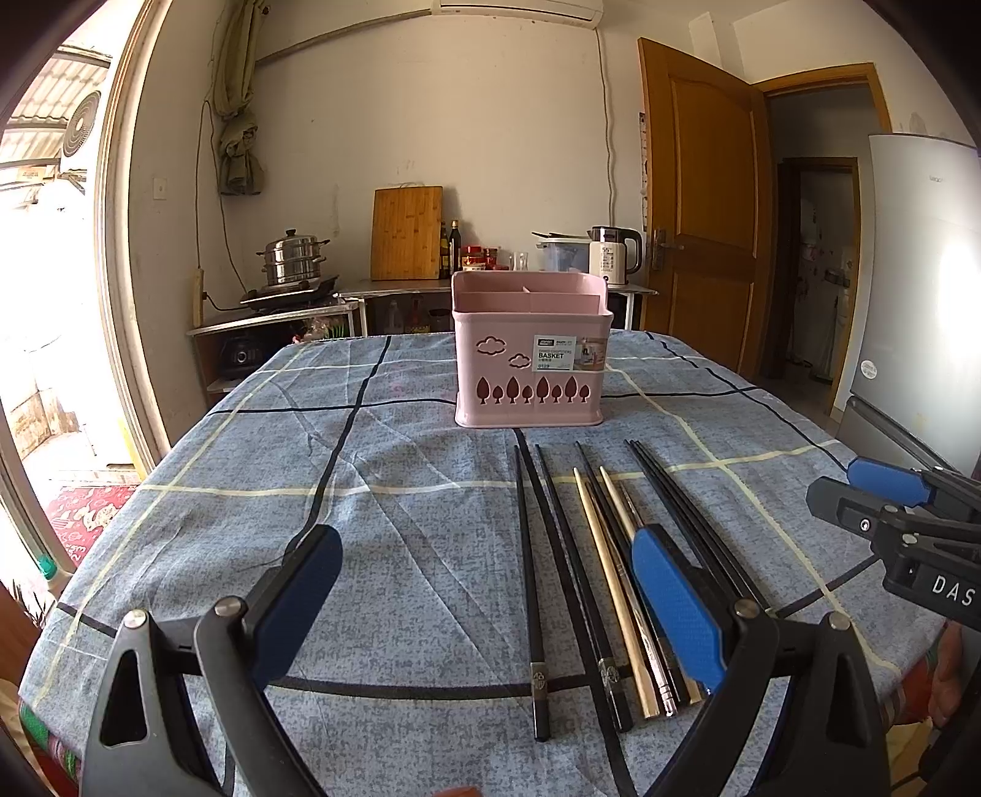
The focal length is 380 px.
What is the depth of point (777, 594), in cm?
15.6
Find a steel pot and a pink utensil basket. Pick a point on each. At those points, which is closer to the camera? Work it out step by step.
Steel pot: pixel (294, 259), depth ≈ 120.7 cm
Pink utensil basket: pixel (533, 333), depth ≈ 31.9 cm
Compare the depths: 31.9 < 120.7
Closer: pink utensil basket
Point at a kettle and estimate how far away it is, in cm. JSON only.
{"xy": [607, 250], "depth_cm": 121.8}
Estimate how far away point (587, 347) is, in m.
0.326
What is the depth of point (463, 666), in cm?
14.4
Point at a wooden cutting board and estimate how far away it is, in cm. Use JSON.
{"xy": [406, 214], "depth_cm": 143.1}
